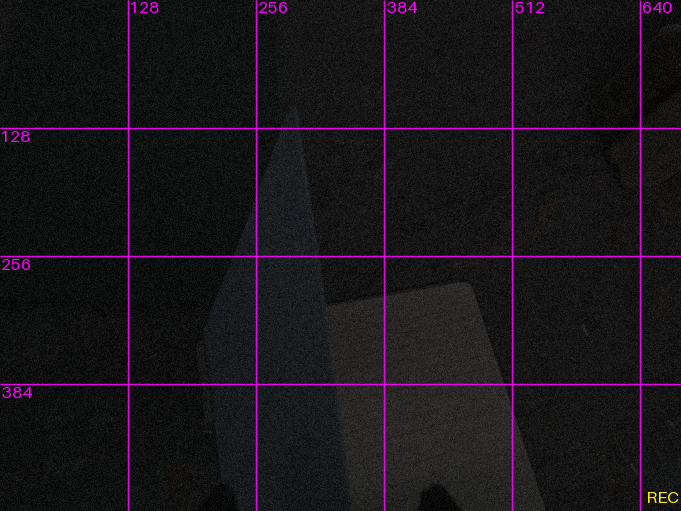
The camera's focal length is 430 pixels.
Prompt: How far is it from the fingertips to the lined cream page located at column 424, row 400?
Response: 19.3 centimetres.

